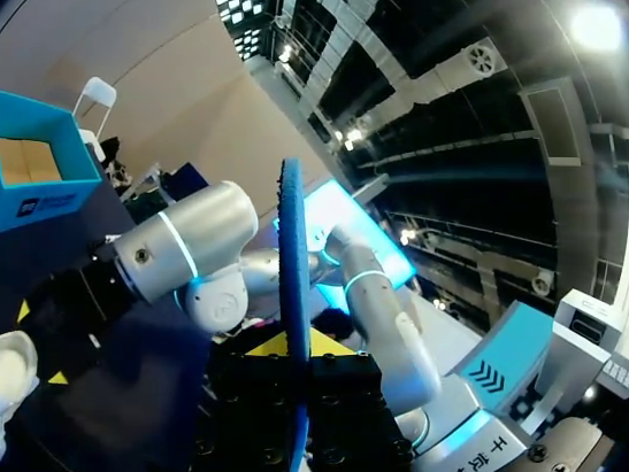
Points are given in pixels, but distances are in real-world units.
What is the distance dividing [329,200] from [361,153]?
5.874 metres

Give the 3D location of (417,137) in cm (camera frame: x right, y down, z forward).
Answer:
(248.7, -234.6, 509.7)

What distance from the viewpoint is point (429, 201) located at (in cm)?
605.8

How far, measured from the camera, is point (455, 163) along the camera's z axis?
4.607 meters

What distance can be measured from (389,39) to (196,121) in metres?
4.161

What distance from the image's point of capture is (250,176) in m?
2.124

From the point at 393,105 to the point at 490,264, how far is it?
4.593 metres

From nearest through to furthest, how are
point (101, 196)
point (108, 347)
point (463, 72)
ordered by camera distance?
point (108, 347)
point (101, 196)
point (463, 72)

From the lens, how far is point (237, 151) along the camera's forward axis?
2104mm

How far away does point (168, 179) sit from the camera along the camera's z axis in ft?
4.705

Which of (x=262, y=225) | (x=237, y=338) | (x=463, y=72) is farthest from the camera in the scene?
(x=463, y=72)

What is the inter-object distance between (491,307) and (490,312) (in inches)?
9.00

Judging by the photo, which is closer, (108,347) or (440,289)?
(108,347)

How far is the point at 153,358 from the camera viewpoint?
0.477 metres

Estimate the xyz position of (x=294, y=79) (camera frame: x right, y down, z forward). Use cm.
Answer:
(-57.4, -500.9, 662.4)

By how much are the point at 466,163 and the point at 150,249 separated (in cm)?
563.2

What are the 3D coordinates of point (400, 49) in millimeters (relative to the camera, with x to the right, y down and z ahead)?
(1751, -3663, 3536)

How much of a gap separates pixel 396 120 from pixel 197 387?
618.4cm

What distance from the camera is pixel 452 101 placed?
3.683 m

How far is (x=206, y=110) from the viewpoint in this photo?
2.030 metres

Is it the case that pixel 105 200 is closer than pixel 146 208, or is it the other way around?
pixel 105 200

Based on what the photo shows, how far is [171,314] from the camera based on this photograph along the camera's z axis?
694 mm

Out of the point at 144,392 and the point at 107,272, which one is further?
the point at 144,392
